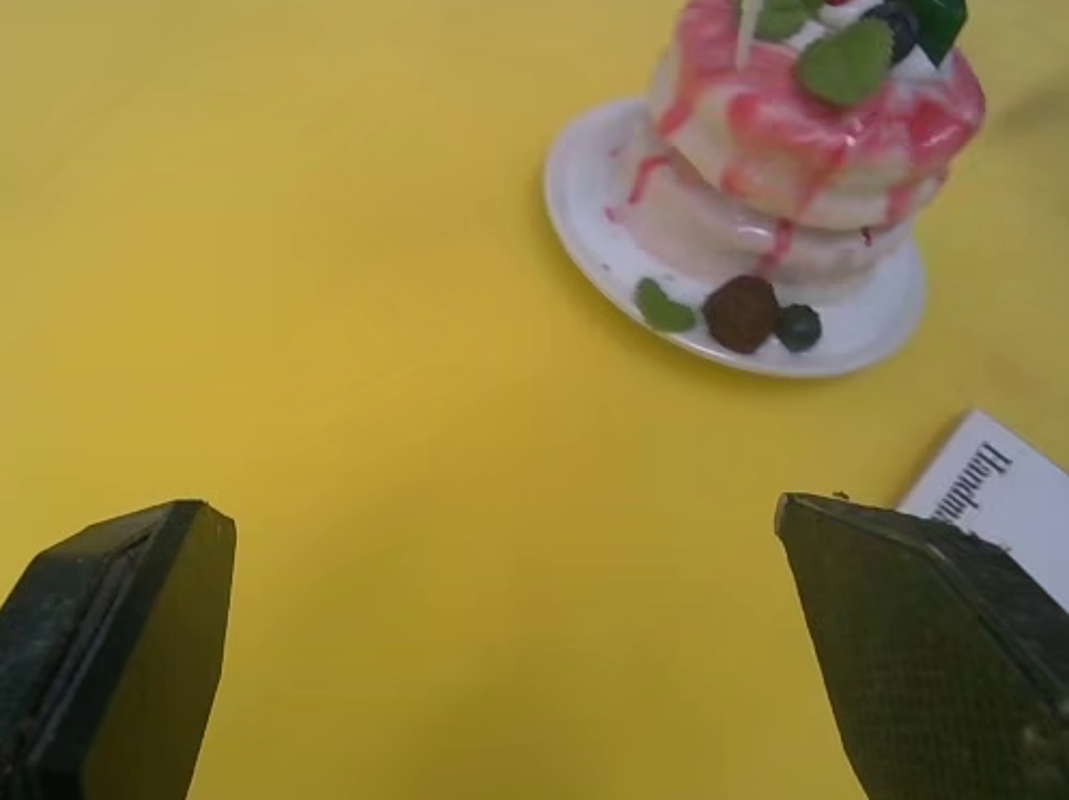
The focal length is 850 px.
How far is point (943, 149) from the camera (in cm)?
19.0
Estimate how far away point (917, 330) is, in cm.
24.1
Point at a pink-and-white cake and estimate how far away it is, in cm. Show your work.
Location: (779, 166)
Edge pixels: (671, 44), (946, 170)
Size in pixels = √((946 - 671)² + (170 - 44)²) = 302 px
Physical size ≈ 7.2 cm
Distance = focal length × physical size / size in pixels = 850 × 7.2 / 302 = 20.3 cm
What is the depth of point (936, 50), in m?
0.186
